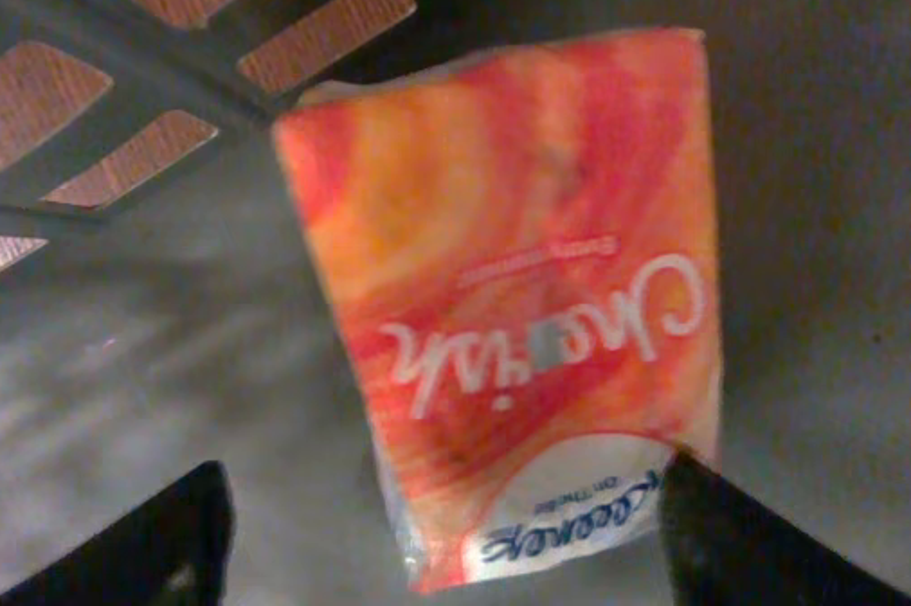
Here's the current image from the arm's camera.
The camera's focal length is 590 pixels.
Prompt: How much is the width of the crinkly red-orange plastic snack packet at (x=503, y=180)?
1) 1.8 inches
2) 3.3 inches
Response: 1)

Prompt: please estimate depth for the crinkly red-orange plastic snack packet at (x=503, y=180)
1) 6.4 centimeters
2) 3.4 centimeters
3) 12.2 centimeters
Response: 1)

